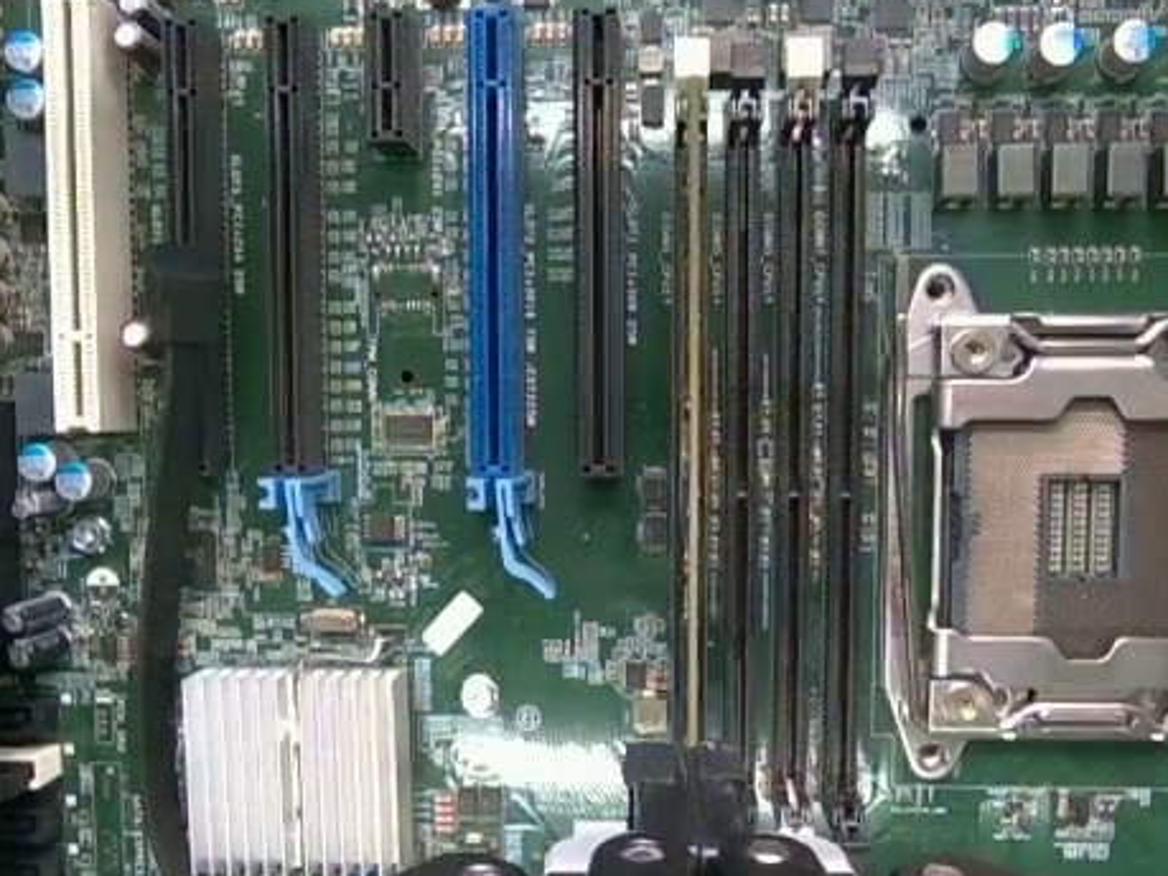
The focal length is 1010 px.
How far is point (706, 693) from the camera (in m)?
0.205
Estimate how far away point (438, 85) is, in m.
0.203
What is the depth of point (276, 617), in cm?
21.2
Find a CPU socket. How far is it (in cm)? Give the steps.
Pixel: (1080, 469)
Edge pixels: (1080, 736), (1084, 316)
Apparent size = sqrt((1084 - 1080)^2 + (736 - 316)^2) = 420 px
True size: about 8.3 cm
Distance from the camera = focal length * true size / apparent size = 1010 * 8.3 / 420 = 20.0 cm
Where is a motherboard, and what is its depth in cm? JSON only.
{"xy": [820, 309], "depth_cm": 20.0}
